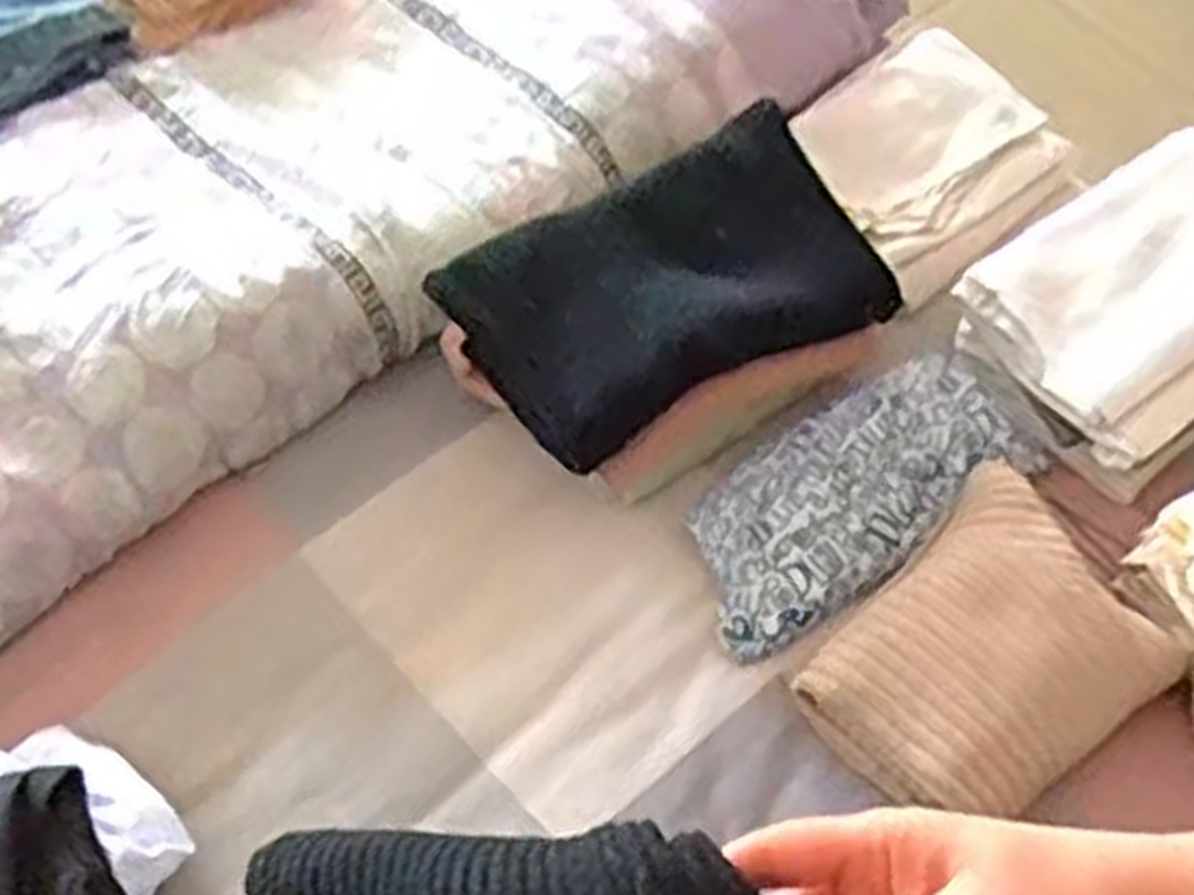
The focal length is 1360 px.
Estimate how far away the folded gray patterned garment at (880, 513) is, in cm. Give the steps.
Edges: (724, 647), (1026, 428)
Actual size ≈ 27.5 cm
Size in pixels = √((1026 − 724)² + (647 − 428)²) = 373 px
Distance = focal length × actual size / size in pixels = 1360 × 27.5 / 373 = 100.3 cm
